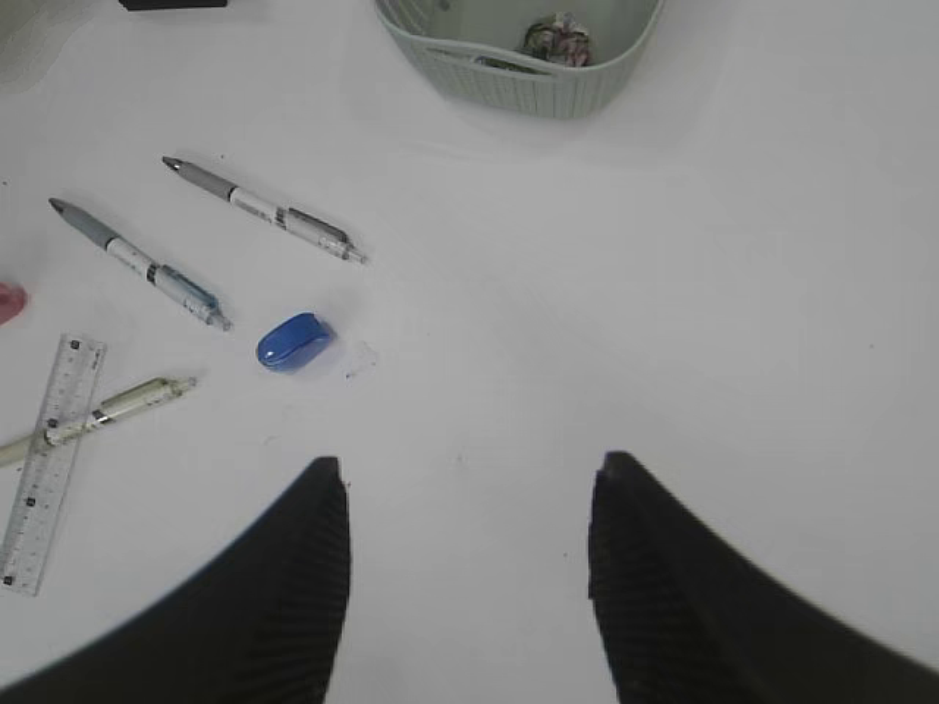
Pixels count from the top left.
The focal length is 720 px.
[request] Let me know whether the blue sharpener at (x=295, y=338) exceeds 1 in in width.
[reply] Yes.
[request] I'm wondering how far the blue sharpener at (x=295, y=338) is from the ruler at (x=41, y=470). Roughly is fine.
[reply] 7 in.
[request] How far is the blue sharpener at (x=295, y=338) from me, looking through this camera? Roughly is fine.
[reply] 16 in.
